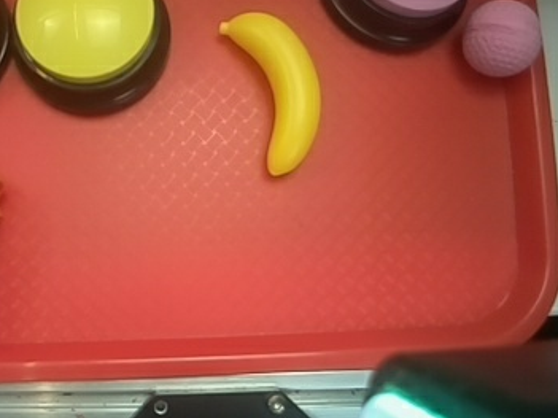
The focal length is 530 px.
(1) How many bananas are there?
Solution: Just one.
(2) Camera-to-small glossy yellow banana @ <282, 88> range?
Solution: 28.1 cm
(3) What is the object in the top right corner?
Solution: It is a pinkish-purple ball with a dimpled surface.
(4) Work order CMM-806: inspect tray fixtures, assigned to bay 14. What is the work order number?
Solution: The work order number is CMM-806.
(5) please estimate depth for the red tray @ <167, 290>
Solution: 27.7 cm
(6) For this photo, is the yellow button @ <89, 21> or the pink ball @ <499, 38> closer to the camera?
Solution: The yellow button
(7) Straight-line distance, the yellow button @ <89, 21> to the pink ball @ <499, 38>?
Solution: 21.1 cm
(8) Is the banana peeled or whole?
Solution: The banana is whole and unpeeled.
